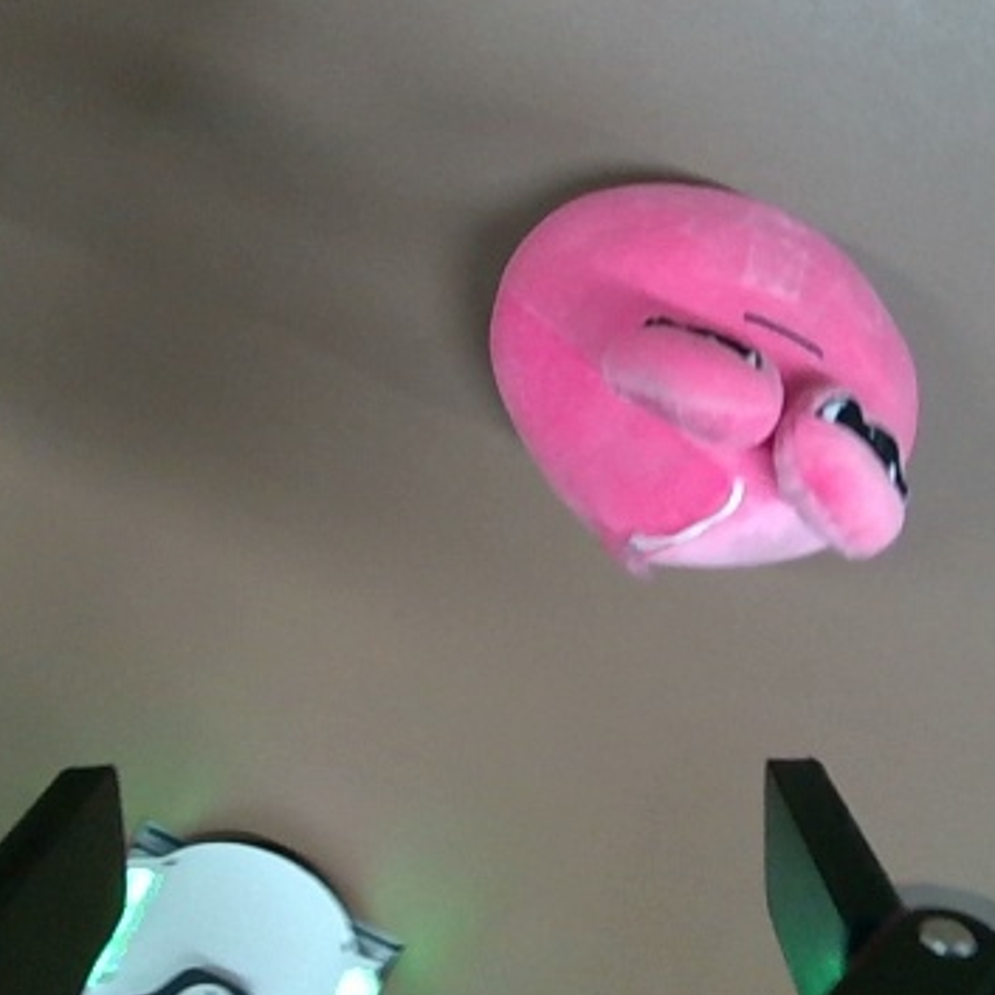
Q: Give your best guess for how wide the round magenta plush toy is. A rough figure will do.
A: Roughly 171 mm.
